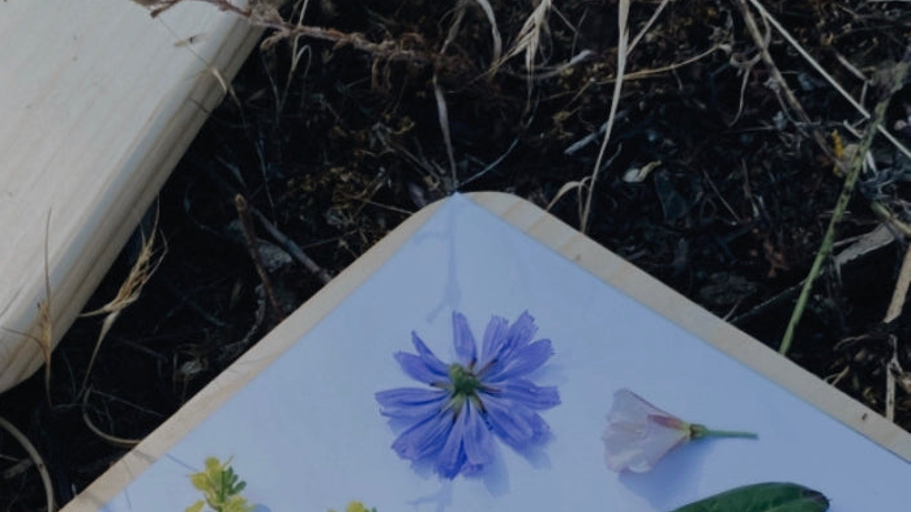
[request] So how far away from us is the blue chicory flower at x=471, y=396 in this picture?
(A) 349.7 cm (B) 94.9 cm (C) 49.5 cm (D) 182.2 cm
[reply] (C) 49.5 cm
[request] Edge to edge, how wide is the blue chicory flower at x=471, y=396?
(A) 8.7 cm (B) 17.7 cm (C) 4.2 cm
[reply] (C) 4.2 cm
